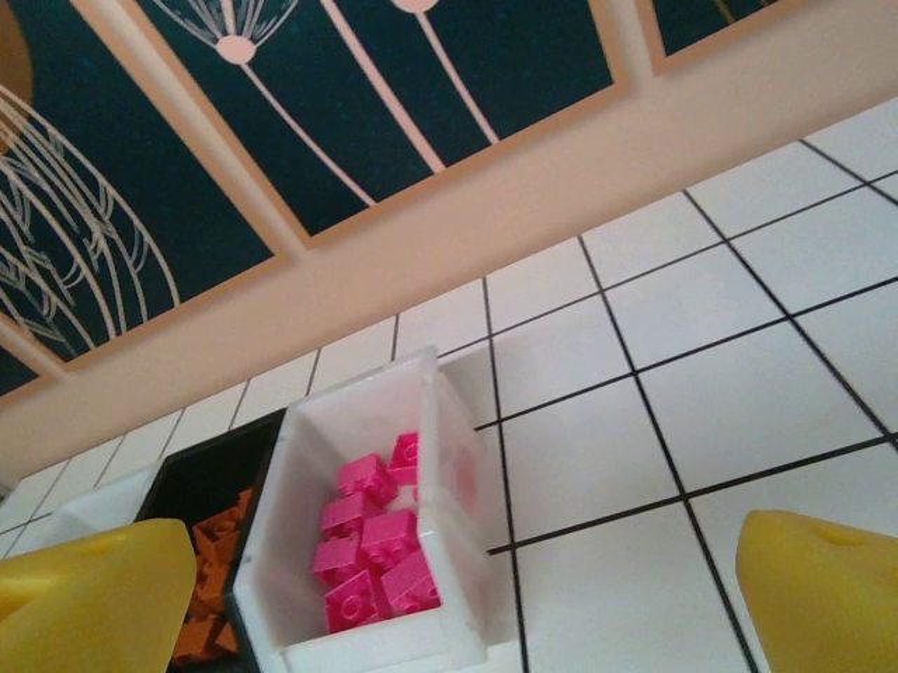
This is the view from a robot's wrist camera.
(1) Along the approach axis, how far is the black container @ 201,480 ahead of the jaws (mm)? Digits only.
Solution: 270
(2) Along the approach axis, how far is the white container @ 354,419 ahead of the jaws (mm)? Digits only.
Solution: 260
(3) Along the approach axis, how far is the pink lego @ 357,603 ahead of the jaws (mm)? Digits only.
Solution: 149
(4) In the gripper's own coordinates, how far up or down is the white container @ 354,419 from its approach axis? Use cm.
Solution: down 15.3
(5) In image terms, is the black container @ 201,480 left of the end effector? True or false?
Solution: true
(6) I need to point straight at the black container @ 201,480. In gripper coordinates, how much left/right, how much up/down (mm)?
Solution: left 197, down 217
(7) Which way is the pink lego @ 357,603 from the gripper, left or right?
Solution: left
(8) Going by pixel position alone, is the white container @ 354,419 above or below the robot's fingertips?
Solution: above
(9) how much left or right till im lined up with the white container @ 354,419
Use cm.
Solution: left 7.0
